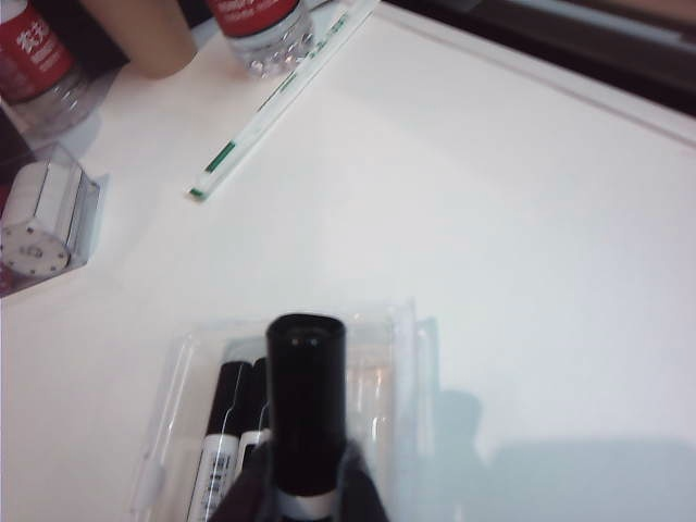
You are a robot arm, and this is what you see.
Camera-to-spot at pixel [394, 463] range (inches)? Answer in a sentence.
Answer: In this image, the depth of the spot at pixel [394, 463] is roughly 7.4 inches.
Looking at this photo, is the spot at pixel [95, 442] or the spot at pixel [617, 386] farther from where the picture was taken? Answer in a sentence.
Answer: In terms of distance to the camera, between the spot at pixel [95, 442] and the spot at pixel [617, 386] the larger belongs to the spot at pixel [95, 442].
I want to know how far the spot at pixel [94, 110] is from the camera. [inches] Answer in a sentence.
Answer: In camera coordinates, the spot at pixel [94, 110] has a depth of 16.7 inches.
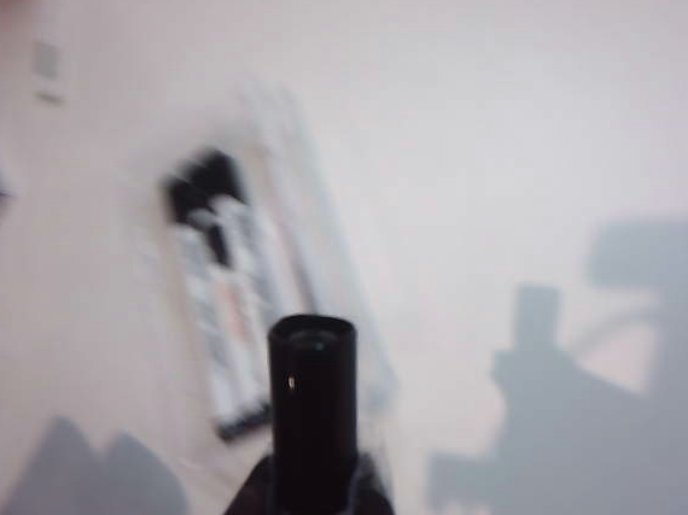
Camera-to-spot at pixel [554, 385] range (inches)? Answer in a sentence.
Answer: In this image, the depth of the spot at pixel [554, 385] is roughly 8.4 inches.
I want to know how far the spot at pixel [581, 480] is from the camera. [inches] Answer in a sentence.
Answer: In camera coordinates, the spot at pixel [581, 480] has a depth of 8.0 inches.
